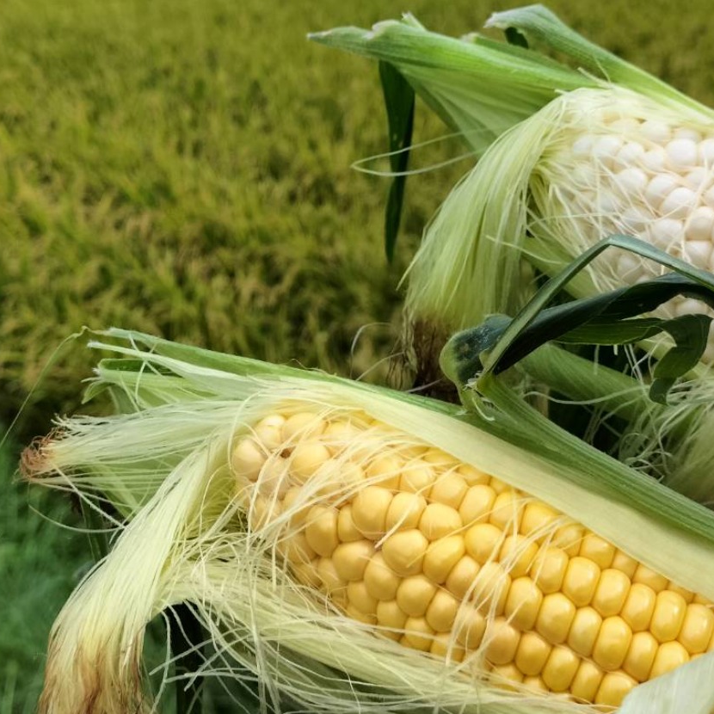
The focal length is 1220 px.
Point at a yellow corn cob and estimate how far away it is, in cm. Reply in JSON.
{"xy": [466, 562], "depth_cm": 31.1}
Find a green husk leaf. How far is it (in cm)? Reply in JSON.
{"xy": [533, 444], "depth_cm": 32.0}
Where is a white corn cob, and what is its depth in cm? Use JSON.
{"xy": [700, 207], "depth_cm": 37.3}
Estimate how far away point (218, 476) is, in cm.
34.1
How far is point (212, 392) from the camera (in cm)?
35.2
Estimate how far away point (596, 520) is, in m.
0.313
